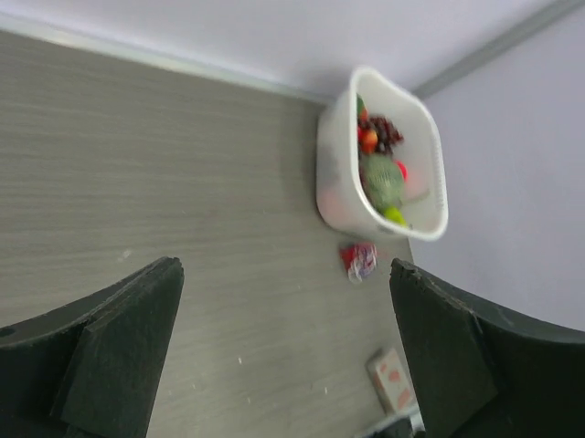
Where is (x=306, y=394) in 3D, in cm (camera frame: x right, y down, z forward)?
(2.3, 30.4, 62.4)

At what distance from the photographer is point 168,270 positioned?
131mm

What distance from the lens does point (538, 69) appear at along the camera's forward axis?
725mm

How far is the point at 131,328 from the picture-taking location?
0.330 feet

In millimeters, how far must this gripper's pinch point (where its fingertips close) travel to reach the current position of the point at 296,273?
538

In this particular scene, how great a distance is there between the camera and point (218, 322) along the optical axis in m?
0.56

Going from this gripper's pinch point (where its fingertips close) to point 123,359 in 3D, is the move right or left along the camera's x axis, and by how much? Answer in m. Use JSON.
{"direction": "left", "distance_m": 0.043}

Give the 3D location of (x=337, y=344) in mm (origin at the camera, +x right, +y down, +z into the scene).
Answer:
(86, 239, 692)

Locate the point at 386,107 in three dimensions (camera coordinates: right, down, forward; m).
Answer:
(0.218, -0.268, 0.840)

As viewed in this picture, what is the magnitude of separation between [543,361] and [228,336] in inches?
21.79

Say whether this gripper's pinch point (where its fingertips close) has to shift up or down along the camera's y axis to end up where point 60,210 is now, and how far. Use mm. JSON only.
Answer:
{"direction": "up", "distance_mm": 33}

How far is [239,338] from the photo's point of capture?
1.899ft

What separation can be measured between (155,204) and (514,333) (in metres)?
0.55

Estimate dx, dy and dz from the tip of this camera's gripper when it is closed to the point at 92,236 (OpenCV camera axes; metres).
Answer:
(-0.273, 0.004, 0.342)

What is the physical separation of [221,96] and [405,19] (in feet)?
1.24

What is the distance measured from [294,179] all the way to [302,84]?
0.24 metres

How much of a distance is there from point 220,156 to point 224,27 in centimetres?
21.8

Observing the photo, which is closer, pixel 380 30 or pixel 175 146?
pixel 175 146

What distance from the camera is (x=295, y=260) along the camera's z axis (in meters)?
0.69

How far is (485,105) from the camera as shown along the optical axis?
0.81 metres

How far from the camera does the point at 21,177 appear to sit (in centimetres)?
46.0

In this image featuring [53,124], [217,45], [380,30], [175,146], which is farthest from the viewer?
[380,30]

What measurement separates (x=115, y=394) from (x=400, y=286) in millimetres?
99

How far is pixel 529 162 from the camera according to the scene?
741mm

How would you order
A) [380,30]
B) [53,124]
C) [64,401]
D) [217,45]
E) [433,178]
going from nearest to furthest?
[64,401] → [53,124] → [217,45] → [380,30] → [433,178]

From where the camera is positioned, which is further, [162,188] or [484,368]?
[162,188]

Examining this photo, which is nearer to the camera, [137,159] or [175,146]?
[137,159]
